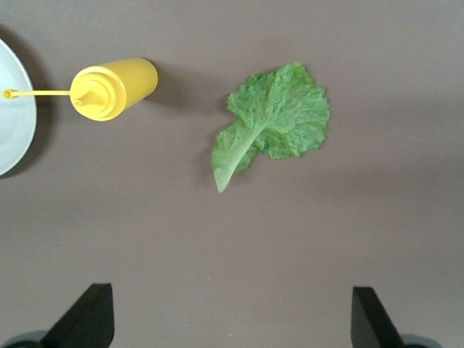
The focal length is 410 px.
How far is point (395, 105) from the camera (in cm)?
50.1
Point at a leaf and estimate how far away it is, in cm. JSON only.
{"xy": [279, 108], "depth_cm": 48.1}
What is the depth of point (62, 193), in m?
0.525
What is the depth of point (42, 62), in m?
0.480
